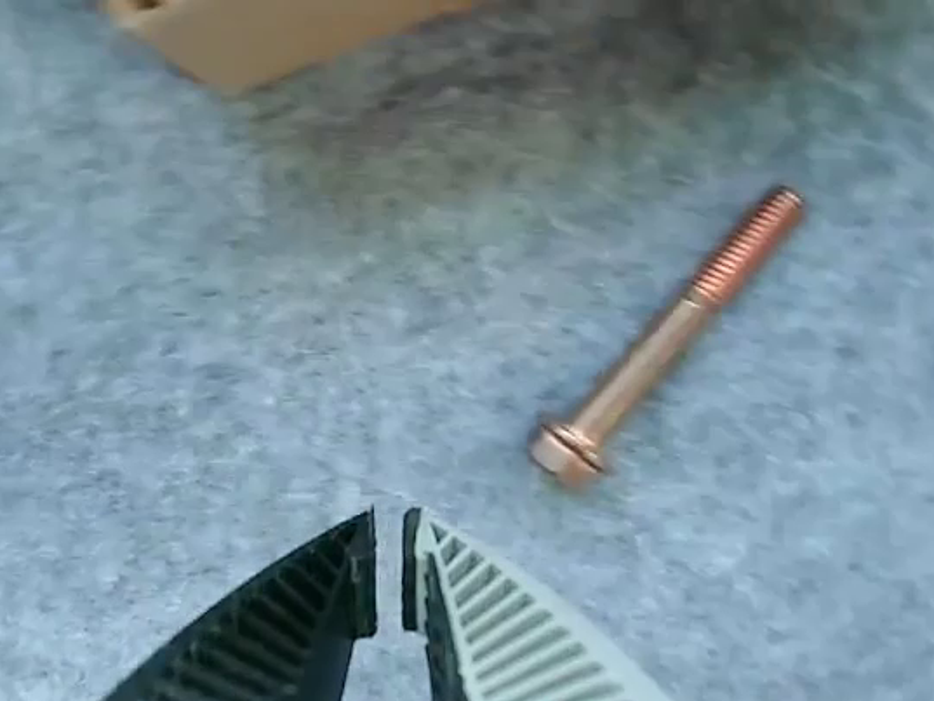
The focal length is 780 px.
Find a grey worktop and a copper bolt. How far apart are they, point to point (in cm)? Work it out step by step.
Grey worktop: pixel (120, 347), depth ≈ 17.0 cm
Copper bolt: pixel (670, 336), depth ≈ 15.8 cm
Gap in the image plane ≈ 11.5 cm
Depth gap = 17.0 − 15.8 = 1.2 cm
Distance = √(gap in the image plane² + depth gap²) = √(11.5² + 1.2²) = 11.6 cm
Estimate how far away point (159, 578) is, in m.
0.184
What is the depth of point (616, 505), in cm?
17.4
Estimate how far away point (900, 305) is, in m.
0.162
